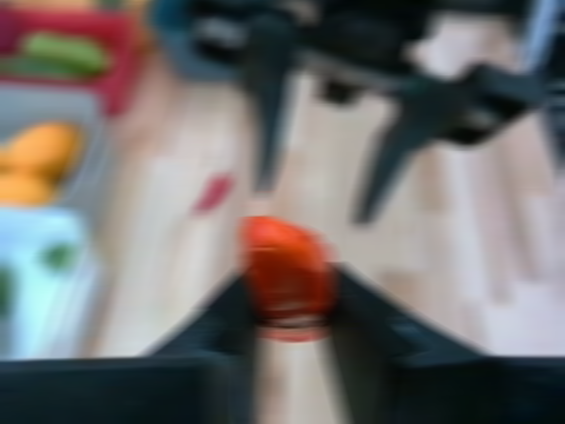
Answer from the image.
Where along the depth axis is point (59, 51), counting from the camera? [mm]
458
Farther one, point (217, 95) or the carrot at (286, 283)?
point (217, 95)
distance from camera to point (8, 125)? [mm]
417
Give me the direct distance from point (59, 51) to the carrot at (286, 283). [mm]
518
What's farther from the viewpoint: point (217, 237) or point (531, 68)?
point (531, 68)
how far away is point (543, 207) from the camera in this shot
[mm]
453
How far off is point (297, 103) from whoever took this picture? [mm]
502
